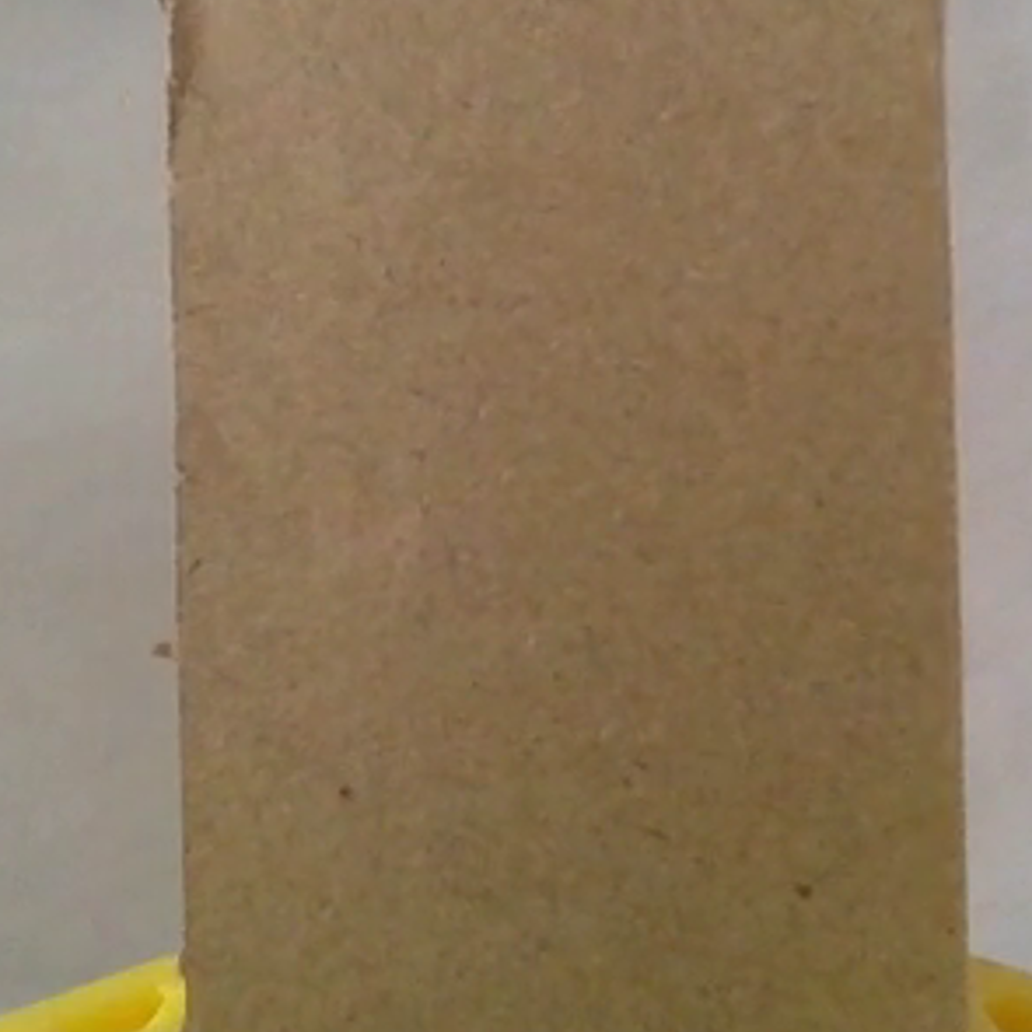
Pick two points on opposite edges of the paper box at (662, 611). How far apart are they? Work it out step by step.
Physical span ~ 4.0 cm
Edges: (181, 625), (957, 604)
Span in pixels = sqrt((957 - 181)**2 + (625 - 604)**2) = 776 px
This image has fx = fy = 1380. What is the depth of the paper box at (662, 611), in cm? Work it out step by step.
Distance from the camera = focal length * physical span / span in pixels = 1380 * 4.0 / 776 = 7.1 cm
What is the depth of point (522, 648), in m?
0.071
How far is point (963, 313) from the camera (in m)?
0.306
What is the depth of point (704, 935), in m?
0.070
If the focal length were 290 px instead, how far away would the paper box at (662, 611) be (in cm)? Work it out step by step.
Distance from the camera = focal length * physical span / span in pixels = 290 * 4.0 / 776 = 1.5 cm
